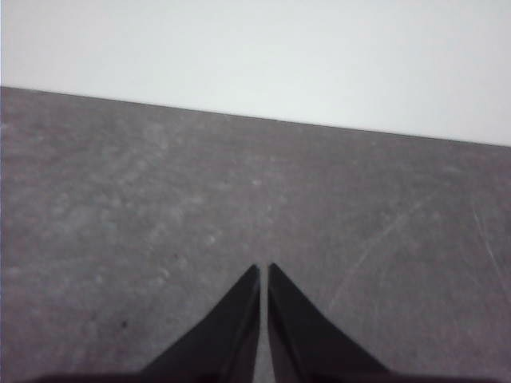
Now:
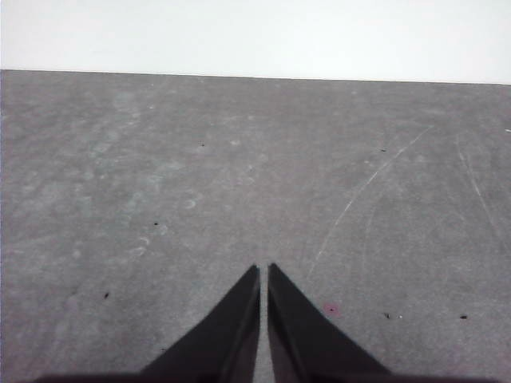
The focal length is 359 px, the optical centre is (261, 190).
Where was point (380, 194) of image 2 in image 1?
[395, 248]
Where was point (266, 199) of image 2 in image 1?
[283, 242]
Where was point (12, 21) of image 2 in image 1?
[57, 48]
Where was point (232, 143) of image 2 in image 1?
[254, 182]
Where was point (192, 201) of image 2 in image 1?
[212, 237]
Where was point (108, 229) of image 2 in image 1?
[130, 257]
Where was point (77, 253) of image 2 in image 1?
[99, 279]
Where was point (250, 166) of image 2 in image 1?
[269, 207]
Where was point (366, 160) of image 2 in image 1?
[382, 212]
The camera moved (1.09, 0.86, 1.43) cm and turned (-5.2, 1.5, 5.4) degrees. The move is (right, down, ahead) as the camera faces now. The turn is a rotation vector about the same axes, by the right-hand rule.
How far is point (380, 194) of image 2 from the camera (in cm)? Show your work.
Same point in image 1: (395, 248)
Lens distortion: small
With the camera's turn undone = (395, 248) rotated by (5.2, -1.5, -5.4) degrees = (387, 202)
Shift in y = 202 − 194 = 8 px, too small to triangulate
Depth by eye ≈ 37.1 cm
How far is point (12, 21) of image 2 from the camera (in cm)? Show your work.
Same point in image 1: (57, 48)
Lens distortion: small
With the camera's turn undone = (57, 48) rotated by (5.2, -1.5, -5.4) degrees = (21, 28)
Shift in x = 21 − 12 = 9 px, too small to triangulate
Depth by eye ≈ 63.9 cm
